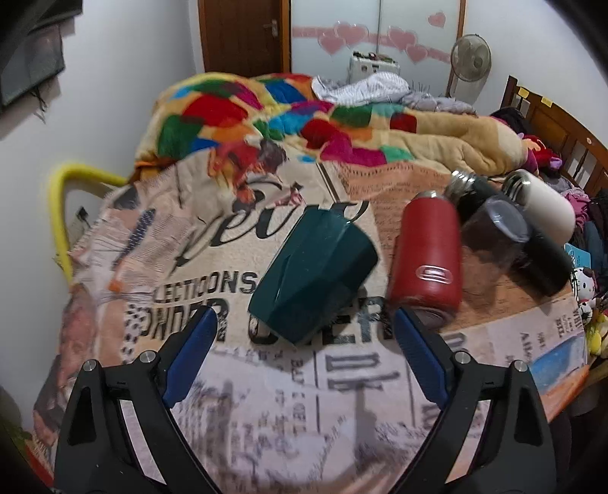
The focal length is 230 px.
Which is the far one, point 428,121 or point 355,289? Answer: point 428,121
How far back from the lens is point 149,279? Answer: approximately 28.6 centimetres
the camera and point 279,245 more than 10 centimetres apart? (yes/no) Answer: yes
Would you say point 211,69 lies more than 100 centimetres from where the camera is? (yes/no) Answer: yes
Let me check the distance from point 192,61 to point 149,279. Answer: approximately 253.6 centimetres
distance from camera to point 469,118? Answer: approximately 46.9 centimetres
